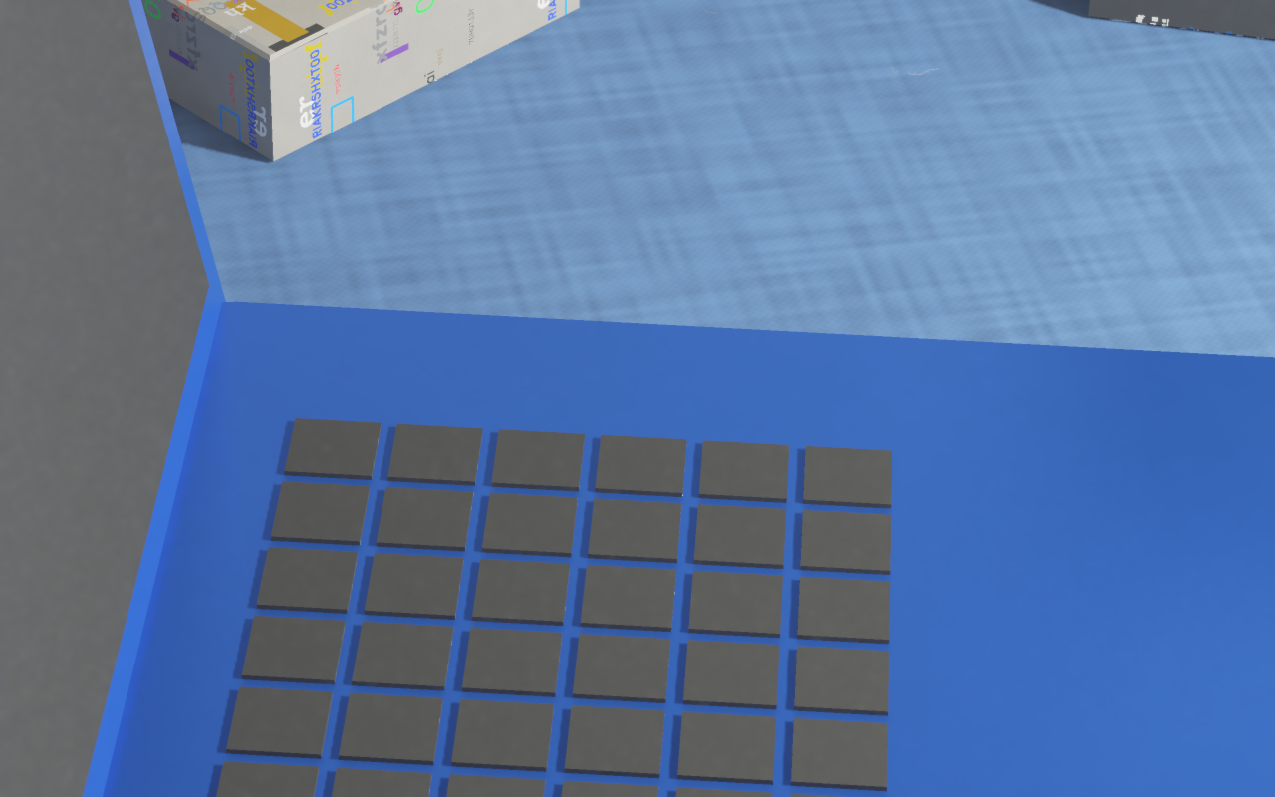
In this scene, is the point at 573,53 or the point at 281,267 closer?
the point at 281,267

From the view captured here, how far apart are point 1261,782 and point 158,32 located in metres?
0.304

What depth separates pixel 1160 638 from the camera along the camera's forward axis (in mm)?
713

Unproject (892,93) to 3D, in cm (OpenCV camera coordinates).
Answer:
(5.5, -6.6, 87.4)

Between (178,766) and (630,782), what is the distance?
0.076 metres

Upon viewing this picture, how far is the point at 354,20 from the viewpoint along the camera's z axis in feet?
2.770

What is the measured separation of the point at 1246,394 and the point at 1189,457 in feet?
0.078

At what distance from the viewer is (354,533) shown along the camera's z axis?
0.729 meters

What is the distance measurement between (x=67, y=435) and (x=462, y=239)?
0.554ft

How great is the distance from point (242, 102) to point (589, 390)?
123mm

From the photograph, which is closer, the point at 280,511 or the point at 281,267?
the point at 280,511

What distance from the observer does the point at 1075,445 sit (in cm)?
75.6

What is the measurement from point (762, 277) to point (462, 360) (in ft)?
0.248

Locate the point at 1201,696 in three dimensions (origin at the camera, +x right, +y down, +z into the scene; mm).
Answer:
(97, 51, 700)

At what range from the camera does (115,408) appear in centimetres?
70.3

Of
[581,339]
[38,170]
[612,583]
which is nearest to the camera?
[38,170]

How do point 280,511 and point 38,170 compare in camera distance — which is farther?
point 280,511

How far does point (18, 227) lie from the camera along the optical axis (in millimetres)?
657

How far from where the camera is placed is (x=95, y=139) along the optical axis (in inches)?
27.85

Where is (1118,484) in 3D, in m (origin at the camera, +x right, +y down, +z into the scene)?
(0.088, 0.016, 0.747)

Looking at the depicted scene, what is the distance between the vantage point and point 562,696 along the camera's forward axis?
0.697 meters

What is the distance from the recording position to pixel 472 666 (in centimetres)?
70.1

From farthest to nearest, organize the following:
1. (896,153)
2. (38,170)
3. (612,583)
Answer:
(896,153), (612,583), (38,170)
